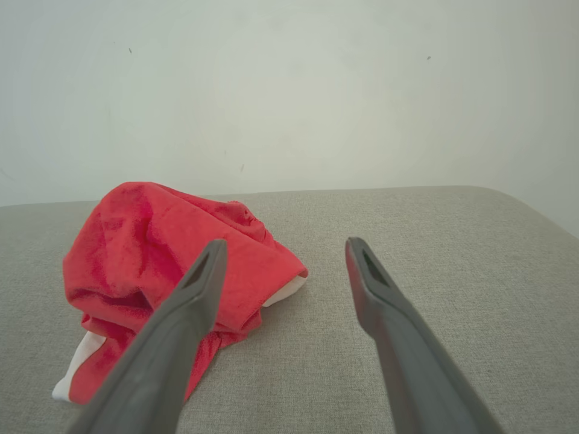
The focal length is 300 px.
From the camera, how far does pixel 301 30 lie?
55.5cm

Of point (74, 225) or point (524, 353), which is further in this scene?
point (74, 225)

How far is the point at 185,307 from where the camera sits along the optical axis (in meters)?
0.079

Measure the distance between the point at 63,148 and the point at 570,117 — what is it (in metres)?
1.077

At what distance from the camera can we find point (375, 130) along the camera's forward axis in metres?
0.615

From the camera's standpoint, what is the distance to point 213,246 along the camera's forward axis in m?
0.103

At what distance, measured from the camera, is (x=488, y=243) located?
12.92 inches

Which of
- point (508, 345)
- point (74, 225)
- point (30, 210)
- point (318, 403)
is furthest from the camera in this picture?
point (30, 210)

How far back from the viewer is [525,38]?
532 mm

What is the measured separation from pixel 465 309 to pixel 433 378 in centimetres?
22.9

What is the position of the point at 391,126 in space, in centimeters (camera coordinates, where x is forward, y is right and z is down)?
(61.0, 20.8, -18.5)

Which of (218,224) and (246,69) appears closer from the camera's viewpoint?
(218,224)

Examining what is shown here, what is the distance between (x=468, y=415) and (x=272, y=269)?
17.2 cm

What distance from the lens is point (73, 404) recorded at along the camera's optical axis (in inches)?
7.87

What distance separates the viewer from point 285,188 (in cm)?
68.0

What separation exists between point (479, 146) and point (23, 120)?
0.979 m

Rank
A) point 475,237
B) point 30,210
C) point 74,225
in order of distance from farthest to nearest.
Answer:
point 30,210, point 74,225, point 475,237

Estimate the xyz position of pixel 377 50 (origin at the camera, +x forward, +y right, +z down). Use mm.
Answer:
(559, 163, -307)

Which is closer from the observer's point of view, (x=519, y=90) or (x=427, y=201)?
(x=427, y=201)

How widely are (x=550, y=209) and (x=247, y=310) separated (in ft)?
2.577

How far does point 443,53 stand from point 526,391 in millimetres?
572

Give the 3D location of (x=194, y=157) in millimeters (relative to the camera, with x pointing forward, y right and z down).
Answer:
(663, -208, -131)

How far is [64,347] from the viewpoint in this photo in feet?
0.779
